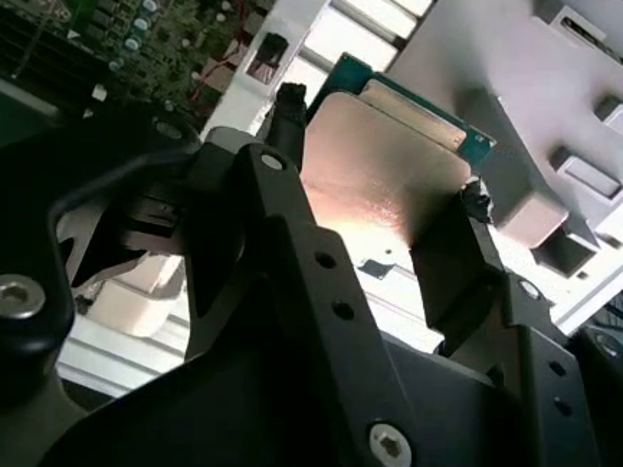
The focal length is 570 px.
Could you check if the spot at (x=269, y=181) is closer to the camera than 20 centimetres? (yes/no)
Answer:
Yes
